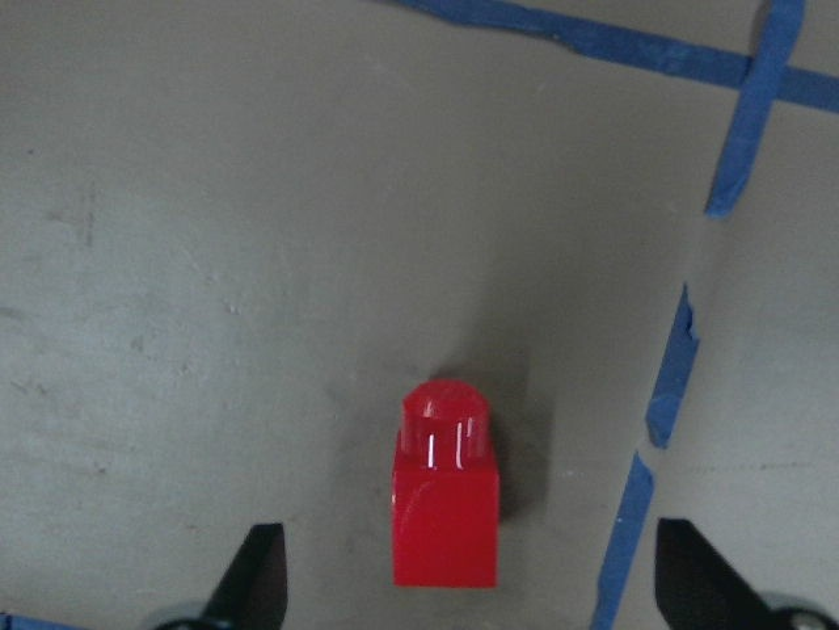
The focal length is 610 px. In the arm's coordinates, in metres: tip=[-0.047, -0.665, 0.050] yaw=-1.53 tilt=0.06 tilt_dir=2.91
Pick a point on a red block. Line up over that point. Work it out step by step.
Red block: at (443, 465)
Going straight down, the gripper lands at: (465, 510)
Error right in the image ≈ -0.007 m
Error up in the image ≈ 0.012 m
Image right, in the arm's axes = (cos(yaw), sin(yaw)) = (cos(-1.53), sin(-1.53)) = (0.041, -0.999)
Image up, in the arm's axes = (-sin(yaw), cos(yaw)) = (0.999, 0.041)
Move = error right * image right + error up * image up = -0.007 * (0.041, -0.999) + 0.012 * (0.999, 0.041) = (0.012, 0.007) m
Goal = tip + move = (-0.047, -0.665) + (0.012, 0.007) = (-0.035, -0.658) m
Length of the move = sqrt(0.012^2 + 0.007^2) = 0.014 m
Lined up to begin with (within 0.02 m)? 0.014 < 0.02, so yes
